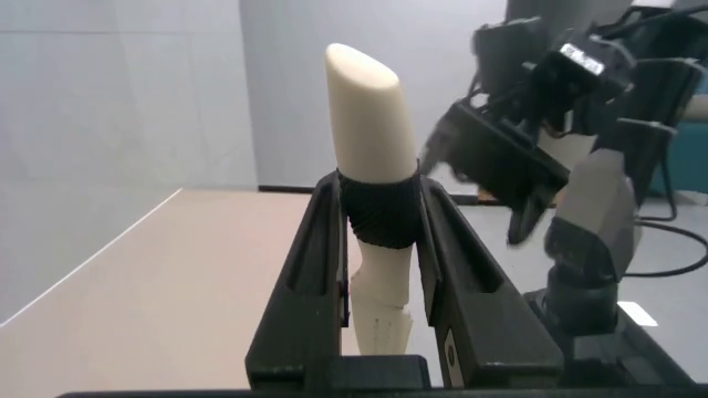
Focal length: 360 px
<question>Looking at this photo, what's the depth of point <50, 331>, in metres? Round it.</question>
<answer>0.50 m.</answer>
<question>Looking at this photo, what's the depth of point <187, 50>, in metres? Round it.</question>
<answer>0.96 m.</answer>
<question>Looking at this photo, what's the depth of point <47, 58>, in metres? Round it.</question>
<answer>0.56 m.</answer>
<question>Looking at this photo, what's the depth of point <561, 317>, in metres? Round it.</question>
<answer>0.44 m.</answer>
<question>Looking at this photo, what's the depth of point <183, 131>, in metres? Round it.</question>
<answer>0.97 m.</answer>
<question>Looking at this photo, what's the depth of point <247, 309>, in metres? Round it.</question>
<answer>0.55 m.</answer>
